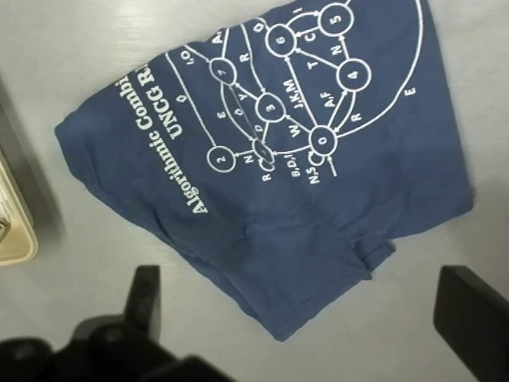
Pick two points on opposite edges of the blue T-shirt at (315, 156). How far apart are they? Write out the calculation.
True span ~ 30.8 cm
Edges: (147, 229), (449, 99)
Span in the image = sqrt((449 - 147)**2 + (229 - 99)**2) = 329 px
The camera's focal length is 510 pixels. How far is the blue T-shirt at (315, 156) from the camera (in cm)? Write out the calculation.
Depth = focal length * true span / span in the image = 510 * 30.8 / 329 = 47.7 cm
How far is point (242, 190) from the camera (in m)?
0.513
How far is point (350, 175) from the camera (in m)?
0.467
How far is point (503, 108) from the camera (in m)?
0.442
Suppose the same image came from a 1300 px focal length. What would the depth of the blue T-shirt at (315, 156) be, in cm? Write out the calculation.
Depth = focal length * true span / span in the image = 1300 * 30.8 / 329 = 121.7 cm
